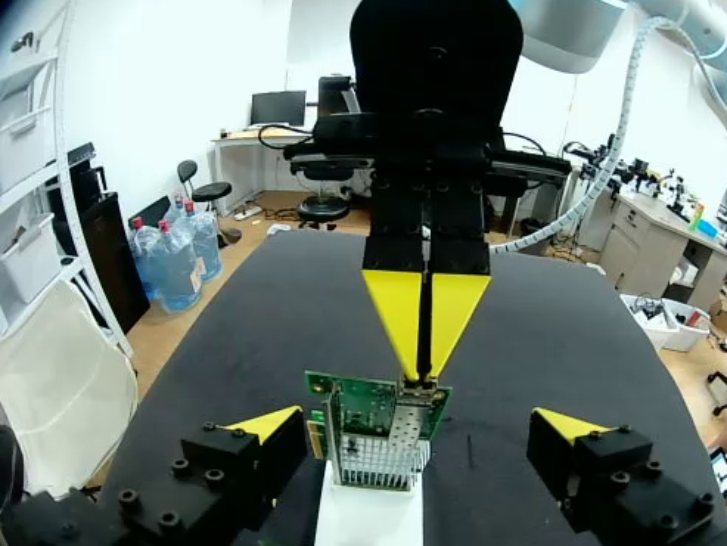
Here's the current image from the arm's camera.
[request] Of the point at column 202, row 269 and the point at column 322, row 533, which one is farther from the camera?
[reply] point at column 202, row 269
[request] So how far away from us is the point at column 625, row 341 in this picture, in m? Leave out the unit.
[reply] 0.34
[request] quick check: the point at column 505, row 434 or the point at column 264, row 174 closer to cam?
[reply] point at column 505, row 434
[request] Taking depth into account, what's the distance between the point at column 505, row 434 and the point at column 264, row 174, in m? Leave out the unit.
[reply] 3.42
